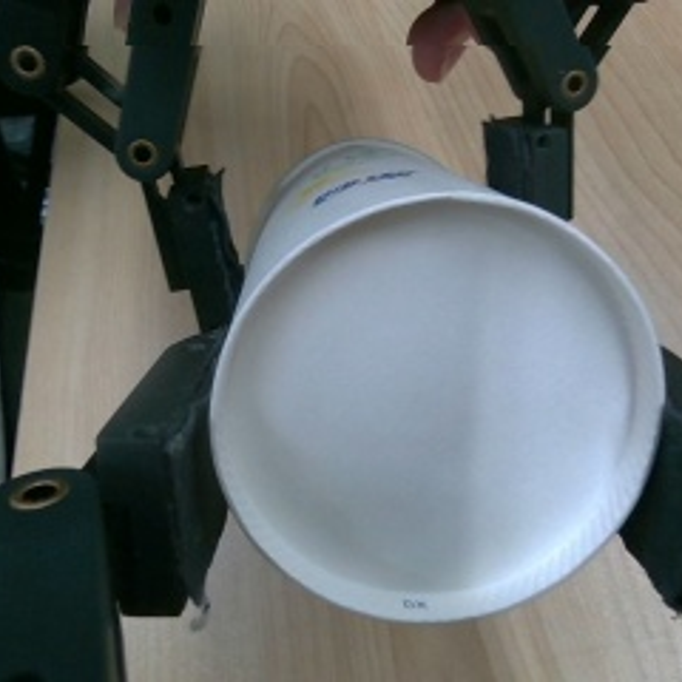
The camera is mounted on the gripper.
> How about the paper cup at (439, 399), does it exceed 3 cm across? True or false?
True.
